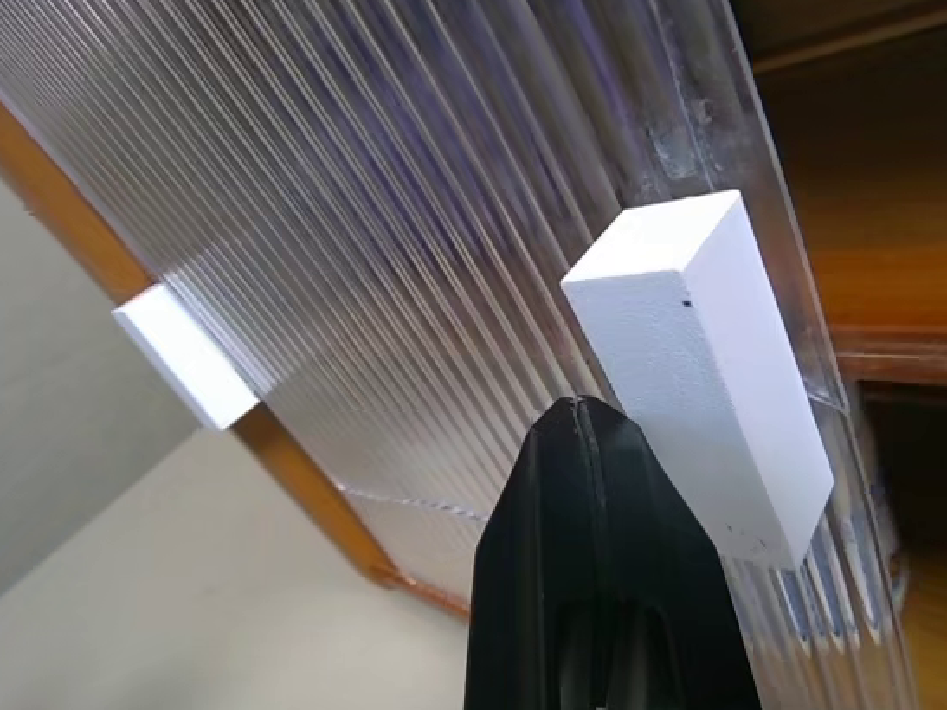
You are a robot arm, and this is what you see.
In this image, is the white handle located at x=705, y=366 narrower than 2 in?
yes
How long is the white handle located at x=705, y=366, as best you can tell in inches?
Around 2.2 in, longest side.
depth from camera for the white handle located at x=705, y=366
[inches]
Roughly 3.3 in from the viewpoint.
